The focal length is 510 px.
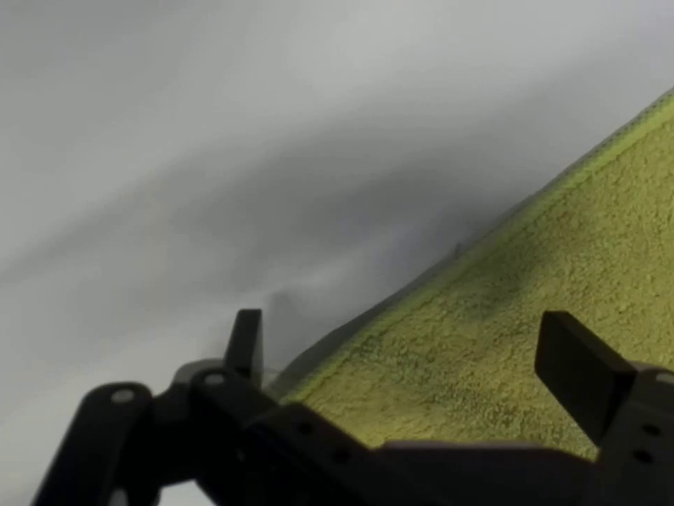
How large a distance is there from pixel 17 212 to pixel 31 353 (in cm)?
5.3

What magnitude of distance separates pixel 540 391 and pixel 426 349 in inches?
1.81

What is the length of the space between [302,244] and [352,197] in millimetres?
25

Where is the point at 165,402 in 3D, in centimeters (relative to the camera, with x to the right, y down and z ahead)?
(-3.8, 3.3, 11.2)

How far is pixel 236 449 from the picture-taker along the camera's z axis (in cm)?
9.8

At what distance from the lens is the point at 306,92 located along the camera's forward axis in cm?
17.4

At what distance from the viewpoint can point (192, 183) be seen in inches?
6.99

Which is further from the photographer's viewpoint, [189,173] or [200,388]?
[189,173]

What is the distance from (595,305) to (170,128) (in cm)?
16.3

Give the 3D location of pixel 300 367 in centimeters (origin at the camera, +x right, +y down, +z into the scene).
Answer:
(-1.4, 4.3, 19.2)

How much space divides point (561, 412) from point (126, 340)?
0.539 feet

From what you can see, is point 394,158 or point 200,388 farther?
point 394,158

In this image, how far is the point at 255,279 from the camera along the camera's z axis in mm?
185

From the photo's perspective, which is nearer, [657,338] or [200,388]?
[200,388]

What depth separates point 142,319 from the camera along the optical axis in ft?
0.608

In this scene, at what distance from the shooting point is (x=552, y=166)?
18.3cm

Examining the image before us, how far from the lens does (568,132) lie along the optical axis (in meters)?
0.181

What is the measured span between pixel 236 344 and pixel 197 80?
3.68 inches

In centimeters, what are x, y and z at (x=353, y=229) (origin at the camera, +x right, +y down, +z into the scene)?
(0.6, -0.8, 18.3)

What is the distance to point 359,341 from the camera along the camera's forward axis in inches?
7.47

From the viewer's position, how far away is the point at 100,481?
82 mm
